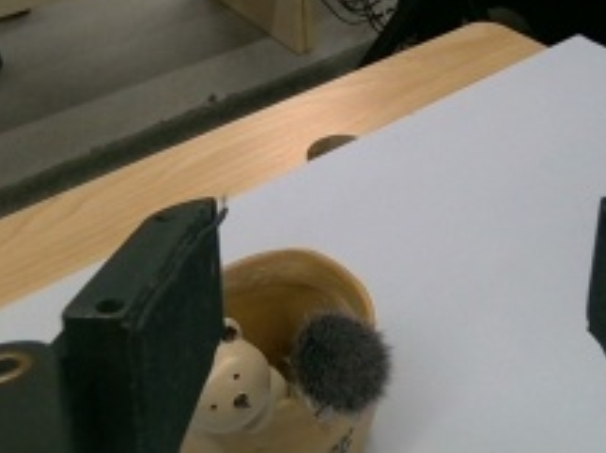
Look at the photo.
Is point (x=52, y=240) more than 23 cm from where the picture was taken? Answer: Yes
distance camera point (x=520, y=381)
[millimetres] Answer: 282 mm
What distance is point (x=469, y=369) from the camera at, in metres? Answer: 0.288 m
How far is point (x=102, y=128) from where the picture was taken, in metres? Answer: 1.524 m
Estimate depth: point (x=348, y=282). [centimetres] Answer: 23.3 cm
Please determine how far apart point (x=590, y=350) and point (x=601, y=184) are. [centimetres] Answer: 13.2 cm
